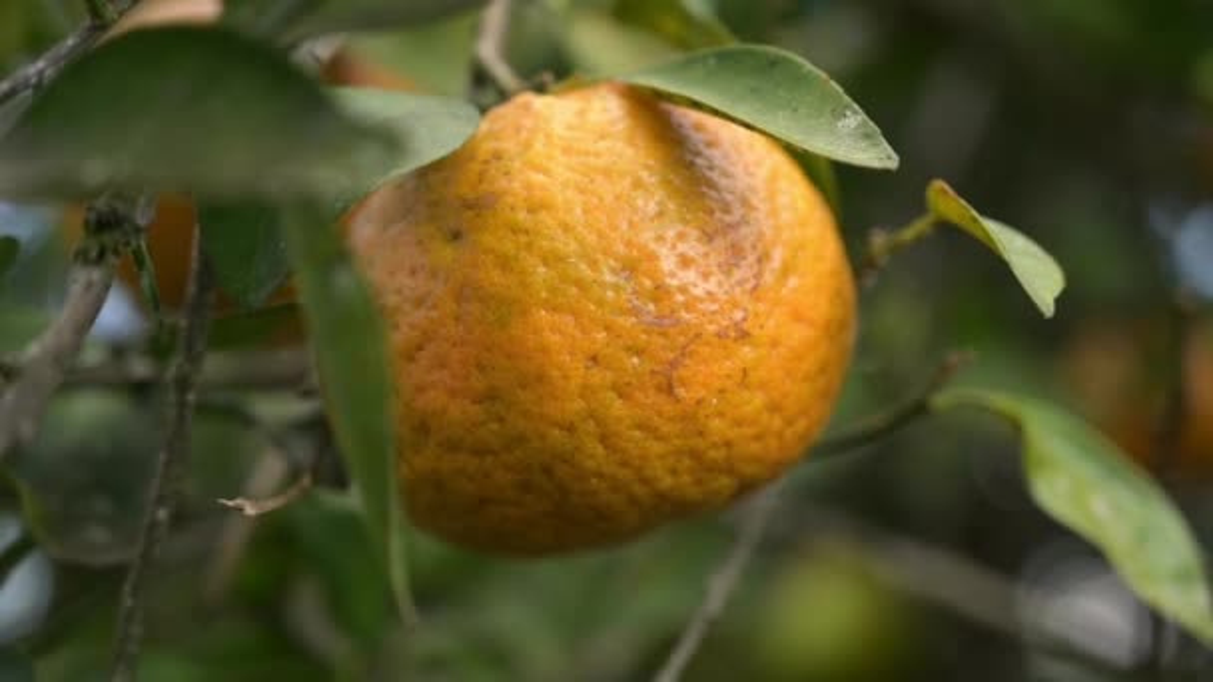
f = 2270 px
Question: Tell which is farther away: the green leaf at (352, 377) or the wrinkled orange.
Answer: the wrinkled orange

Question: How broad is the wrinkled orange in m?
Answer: 0.071 m

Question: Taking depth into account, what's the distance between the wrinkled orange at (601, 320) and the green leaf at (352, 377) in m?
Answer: 0.063 m

